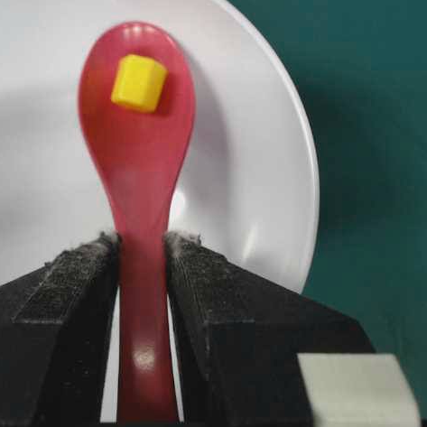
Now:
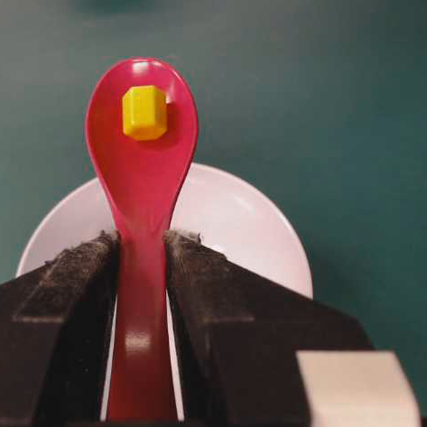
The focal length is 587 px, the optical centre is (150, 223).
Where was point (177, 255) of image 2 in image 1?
on the gripper
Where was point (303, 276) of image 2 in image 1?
[301, 181]
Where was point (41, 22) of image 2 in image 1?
out of view
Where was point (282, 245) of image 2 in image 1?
[268, 114]
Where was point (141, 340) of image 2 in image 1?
moved
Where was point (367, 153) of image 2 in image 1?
out of view
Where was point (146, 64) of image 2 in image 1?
moved
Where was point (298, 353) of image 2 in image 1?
on the gripper
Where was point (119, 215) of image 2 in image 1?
moved
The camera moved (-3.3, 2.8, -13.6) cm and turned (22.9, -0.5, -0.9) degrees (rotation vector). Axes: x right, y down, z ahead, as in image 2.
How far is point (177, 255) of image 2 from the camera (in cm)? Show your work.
In image 1: it moves with the camera, so can't triangulate
Depth: about 12.6 cm
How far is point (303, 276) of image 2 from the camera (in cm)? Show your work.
In image 1: (301, 181)
Lens distortion: small
Corrected for the turn = (301, 181) rotated by (-22.9, 0.5, 0.9) degrees = (314, 426)
Disparity in y = 426 - 276 = 150 px
Pixels from centre = 426 - 223 = 203 px
Depth = (focal length * move down - pixels from centre * move ahead) / disparity = (587 * 2.8 - 203 * (-13.6)) / 150 = (1643.6 - (-2760.8)) / 150 = 4404.4 / 150 = 29.4 cm
